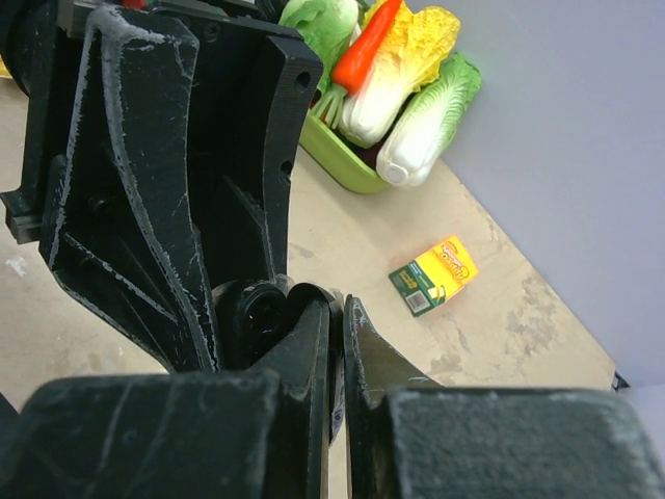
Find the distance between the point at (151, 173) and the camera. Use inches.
4.2 inches
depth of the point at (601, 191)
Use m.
0.634 meters
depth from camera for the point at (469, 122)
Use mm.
707 millimeters
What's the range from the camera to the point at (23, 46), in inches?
5.0 inches
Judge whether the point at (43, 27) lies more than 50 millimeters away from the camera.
Yes
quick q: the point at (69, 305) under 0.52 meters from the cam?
Yes
